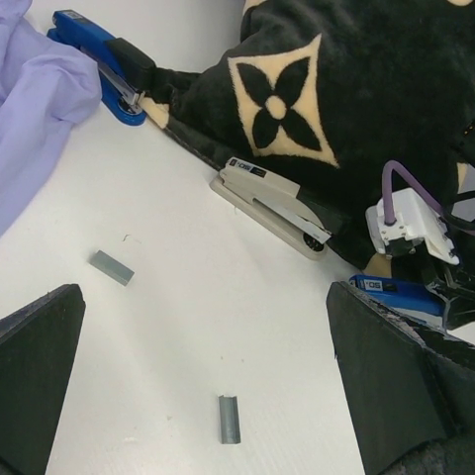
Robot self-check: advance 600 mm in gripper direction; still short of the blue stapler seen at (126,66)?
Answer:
Nope
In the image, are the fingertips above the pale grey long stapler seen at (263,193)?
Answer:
Nope
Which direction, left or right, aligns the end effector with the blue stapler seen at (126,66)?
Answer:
Left
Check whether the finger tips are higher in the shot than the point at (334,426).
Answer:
Yep
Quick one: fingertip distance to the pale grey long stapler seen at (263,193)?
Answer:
319 mm
